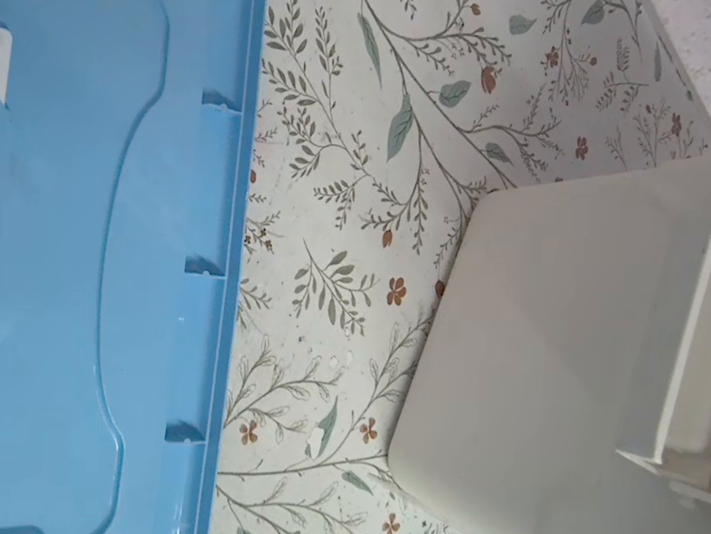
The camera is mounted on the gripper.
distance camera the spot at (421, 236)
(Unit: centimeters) 38.6 centimeters.
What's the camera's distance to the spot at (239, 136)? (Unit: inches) 10.9 inches.
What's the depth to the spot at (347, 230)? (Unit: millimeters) 343 millimeters.
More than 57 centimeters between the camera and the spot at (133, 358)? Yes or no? No.
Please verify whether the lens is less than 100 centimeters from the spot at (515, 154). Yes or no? Yes.
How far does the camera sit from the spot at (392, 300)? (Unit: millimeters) 371 millimeters.
